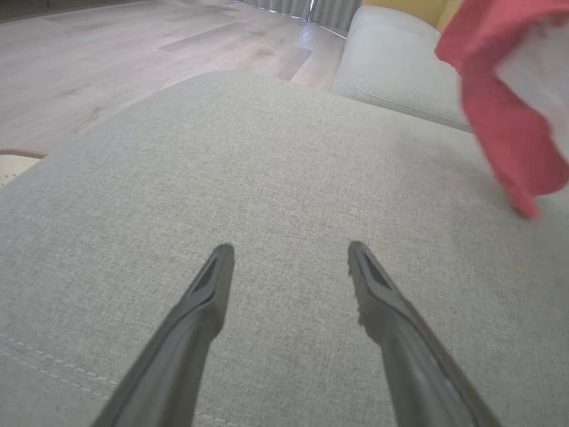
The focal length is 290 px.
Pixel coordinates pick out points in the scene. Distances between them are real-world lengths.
distance point (77, 281) to point (313, 310): 0.140m.
point (409, 259) vs point (77, 281) nearer: Point (77, 281).
point (95, 267) distance from lens: 0.172m.
point (302, 148)–point (286, 320) distance: 0.176m.
point (313, 310) camera distance: 0.172m.
distance from camera to point (286, 320): 0.167m.
larger camera distance point (161, 247) or point (302, 148): Point (302, 148).
